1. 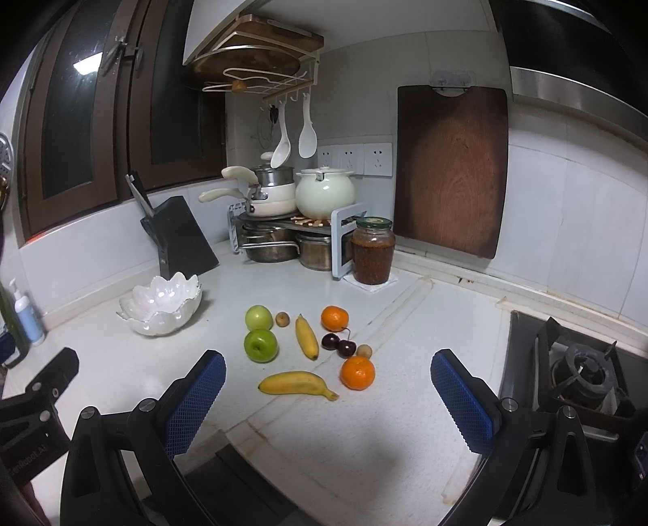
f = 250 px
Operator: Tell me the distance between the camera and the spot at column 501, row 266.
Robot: Roughly 486 mm.
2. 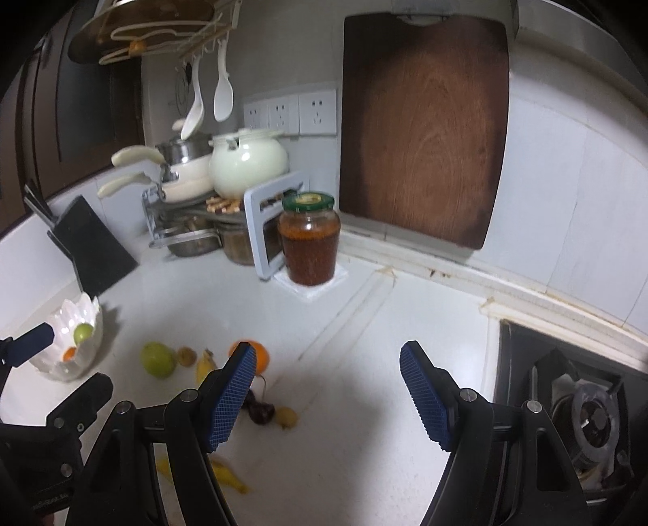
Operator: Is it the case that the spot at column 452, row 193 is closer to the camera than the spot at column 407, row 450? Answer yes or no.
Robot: No.
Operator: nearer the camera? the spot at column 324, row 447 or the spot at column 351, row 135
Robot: The spot at column 324, row 447.
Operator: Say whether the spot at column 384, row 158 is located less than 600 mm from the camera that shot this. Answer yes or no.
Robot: Yes.
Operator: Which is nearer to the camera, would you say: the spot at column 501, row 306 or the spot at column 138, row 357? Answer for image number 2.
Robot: The spot at column 138, row 357.
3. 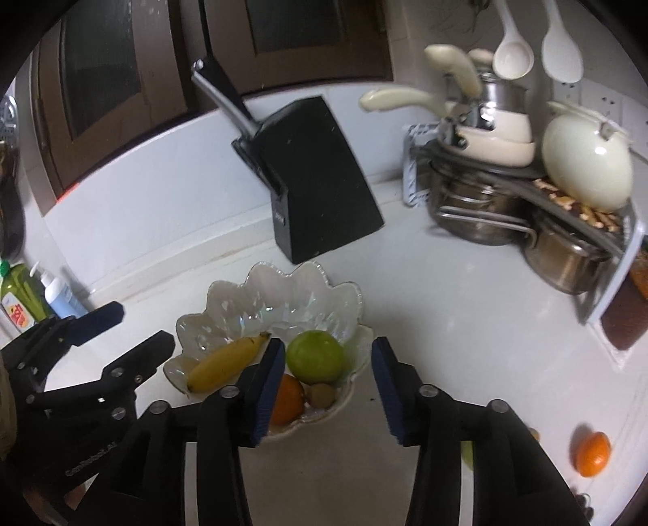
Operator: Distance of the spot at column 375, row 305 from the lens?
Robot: Roughly 296 mm.
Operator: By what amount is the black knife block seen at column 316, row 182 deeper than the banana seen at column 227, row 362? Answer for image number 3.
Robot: Roughly 88 mm.
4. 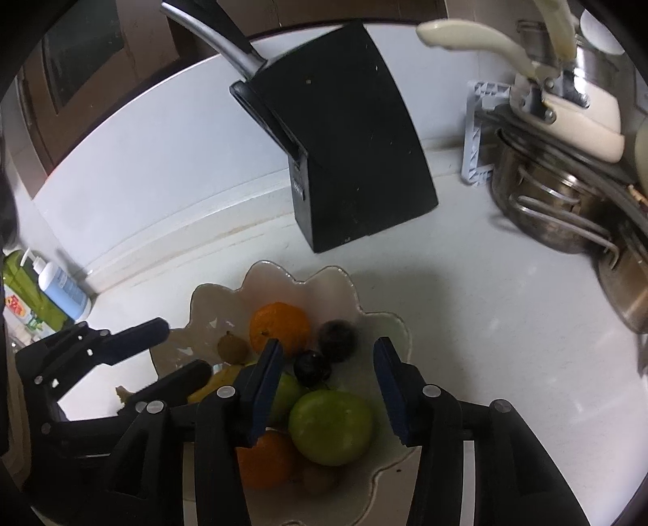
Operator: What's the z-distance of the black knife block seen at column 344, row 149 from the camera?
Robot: Roughly 198 mm.
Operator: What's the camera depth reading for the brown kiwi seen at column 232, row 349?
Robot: Roughly 191 mm.
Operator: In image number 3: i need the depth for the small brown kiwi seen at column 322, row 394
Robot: Roughly 184 mm.
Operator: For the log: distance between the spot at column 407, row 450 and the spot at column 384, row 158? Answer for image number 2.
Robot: Roughly 403 mm.
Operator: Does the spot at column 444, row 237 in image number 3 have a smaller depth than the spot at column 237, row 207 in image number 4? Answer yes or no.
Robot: No.
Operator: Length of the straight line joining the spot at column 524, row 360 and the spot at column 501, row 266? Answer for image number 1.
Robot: Roughly 256 mm.
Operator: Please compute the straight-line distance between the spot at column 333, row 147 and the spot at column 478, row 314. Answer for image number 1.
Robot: Roughly 589 mm.
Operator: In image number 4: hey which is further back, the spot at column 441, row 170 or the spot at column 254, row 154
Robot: The spot at column 441, row 170.
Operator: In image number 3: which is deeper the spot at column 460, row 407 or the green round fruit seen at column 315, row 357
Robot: The green round fruit seen at column 315, row 357.
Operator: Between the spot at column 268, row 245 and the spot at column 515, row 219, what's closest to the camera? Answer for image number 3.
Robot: The spot at column 515, row 219.
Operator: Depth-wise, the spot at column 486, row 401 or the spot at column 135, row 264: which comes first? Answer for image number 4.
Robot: The spot at column 486, row 401.
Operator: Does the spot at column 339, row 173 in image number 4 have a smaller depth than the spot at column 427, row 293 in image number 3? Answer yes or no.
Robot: Yes.
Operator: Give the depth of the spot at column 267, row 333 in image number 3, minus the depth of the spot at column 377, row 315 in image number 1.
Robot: -196 mm.
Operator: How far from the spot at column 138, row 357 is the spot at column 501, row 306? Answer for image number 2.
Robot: Roughly 614 mm.
